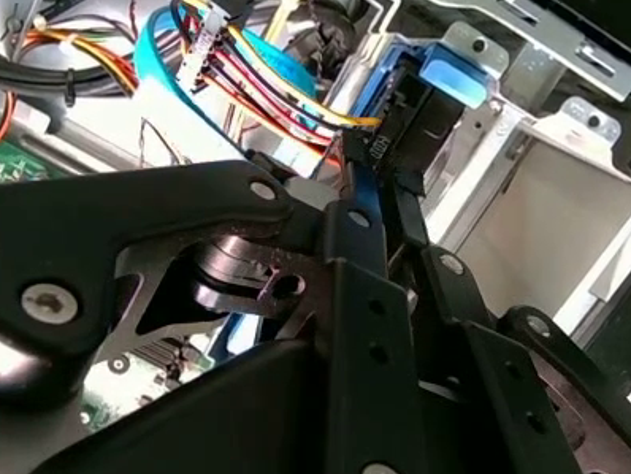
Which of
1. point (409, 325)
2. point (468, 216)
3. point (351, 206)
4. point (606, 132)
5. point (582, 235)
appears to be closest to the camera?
point (409, 325)

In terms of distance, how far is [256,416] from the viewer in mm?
75

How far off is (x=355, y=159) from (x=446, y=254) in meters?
0.035

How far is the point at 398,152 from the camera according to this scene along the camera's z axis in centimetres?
16.7

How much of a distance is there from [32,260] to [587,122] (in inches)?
5.37

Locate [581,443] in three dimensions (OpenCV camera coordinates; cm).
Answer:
(4.5, 3.5, 10.5)

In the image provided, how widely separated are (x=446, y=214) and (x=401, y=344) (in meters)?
0.089

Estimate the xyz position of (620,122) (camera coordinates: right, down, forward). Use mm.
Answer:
(78, -29, 157)

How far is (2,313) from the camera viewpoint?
0.218 feet

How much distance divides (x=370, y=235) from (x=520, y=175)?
7.70 inches

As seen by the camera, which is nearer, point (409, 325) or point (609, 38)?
point (409, 325)

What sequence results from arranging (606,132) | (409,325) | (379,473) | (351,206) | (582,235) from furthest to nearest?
(582,235), (606,132), (351,206), (409,325), (379,473)

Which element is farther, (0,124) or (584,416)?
(0,124)

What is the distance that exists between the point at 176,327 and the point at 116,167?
0.228m

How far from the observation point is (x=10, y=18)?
0.247m

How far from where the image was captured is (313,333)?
9.2 cm

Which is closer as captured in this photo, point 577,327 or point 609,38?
point 609,38

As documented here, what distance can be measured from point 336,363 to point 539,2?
0.105m

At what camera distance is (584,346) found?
16.1 centimetres

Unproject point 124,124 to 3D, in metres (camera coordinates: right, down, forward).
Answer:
(-0.095, -0.056, 0.314)

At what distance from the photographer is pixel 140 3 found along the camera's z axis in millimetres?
294

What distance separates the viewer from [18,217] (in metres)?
0.079

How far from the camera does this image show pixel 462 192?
0.554 ft
